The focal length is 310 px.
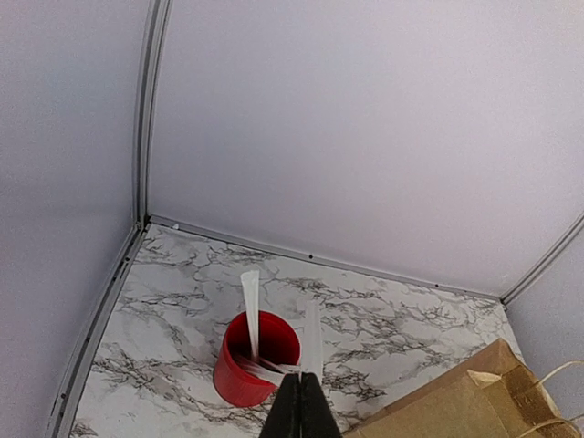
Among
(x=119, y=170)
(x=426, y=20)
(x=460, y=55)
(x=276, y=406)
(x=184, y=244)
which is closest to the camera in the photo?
(x=276, y=406)

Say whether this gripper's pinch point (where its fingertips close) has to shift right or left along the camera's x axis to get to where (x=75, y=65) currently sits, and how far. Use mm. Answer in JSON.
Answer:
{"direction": "left", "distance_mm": 279}

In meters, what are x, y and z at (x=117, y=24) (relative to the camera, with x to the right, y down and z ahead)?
(-0.265, -0.295, 0.333)

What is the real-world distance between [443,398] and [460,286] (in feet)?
2.255

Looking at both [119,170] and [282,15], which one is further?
[119,170]

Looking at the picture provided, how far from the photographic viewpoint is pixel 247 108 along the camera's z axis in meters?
0.544

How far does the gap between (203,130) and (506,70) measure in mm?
623

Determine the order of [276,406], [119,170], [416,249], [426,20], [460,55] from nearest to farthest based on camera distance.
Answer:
[276,406] → [426,20] → [460,55] → [119,170] → [416,249]

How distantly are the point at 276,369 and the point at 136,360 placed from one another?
252mm

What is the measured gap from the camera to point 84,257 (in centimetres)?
45.1

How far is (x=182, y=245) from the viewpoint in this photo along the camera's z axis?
2.151ft

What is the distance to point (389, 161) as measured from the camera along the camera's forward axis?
612mm

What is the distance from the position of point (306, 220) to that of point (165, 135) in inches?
14.39

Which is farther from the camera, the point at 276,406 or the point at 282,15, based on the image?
the point at 282,15

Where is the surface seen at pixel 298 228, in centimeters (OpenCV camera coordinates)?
(0.3, 0.9, 73.1)

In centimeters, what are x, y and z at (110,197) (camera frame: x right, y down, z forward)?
(-36.0, -5.3, 52.0)

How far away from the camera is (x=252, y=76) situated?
0.505 meters

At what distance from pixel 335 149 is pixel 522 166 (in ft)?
1.528

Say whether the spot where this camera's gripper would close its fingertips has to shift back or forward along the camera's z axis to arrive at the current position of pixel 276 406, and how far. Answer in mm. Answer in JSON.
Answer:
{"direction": "back", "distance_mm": 21}

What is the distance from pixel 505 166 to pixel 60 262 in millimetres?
898

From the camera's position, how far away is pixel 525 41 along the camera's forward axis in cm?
41.6

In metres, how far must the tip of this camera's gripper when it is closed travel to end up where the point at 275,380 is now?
0.280

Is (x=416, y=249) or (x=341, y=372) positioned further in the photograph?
(x=416, y=249)

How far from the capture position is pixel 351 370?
22.18 inches

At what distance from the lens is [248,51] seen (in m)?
0.475

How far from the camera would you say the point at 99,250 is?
20.01 inches

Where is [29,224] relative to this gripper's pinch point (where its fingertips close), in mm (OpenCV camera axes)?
(-326, -54, 183)
